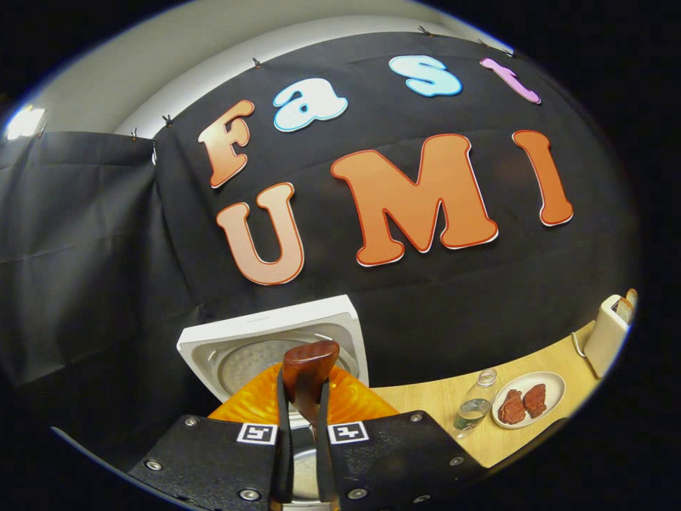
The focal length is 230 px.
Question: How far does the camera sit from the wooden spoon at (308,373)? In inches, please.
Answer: 4 inches

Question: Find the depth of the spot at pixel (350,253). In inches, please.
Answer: 23 inches

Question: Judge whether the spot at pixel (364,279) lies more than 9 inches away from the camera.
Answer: Yes

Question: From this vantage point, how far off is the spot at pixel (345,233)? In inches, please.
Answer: 22 inches

